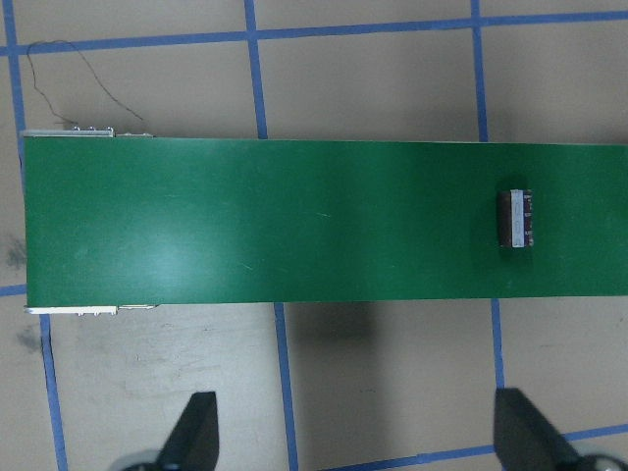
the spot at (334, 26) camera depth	49.0 centimetres
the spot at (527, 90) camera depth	51.2 centimetres
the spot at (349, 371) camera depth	50.5 centimetres
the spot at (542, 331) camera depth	52.3 centimetres
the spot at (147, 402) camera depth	48.6 centimetres
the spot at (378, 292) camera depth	43.2 centimetres
